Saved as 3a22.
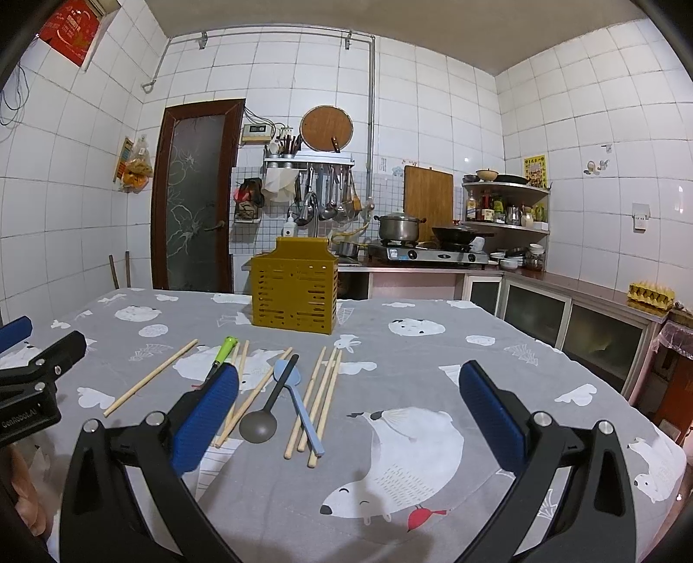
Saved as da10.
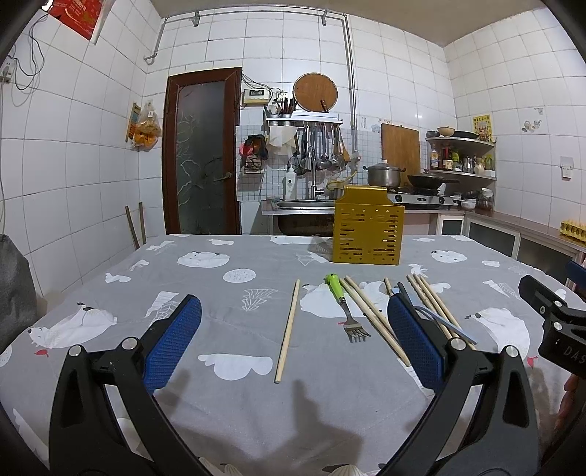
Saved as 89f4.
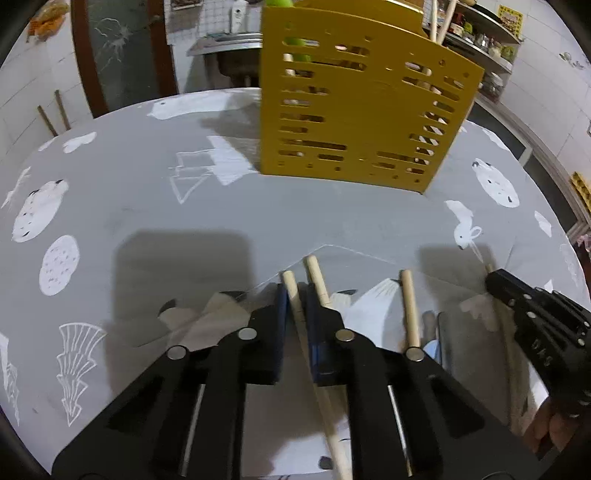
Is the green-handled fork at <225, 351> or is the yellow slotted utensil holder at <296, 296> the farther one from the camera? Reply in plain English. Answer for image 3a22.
The yellow slotted utensil holder is the farther one.
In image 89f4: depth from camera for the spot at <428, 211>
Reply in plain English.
Depth: 0.6 ft.
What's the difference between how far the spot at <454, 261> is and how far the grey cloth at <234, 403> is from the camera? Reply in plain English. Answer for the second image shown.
1.0 ft more distance.
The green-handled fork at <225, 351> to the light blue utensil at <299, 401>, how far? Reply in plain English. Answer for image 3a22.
Close to 0.5 ft.
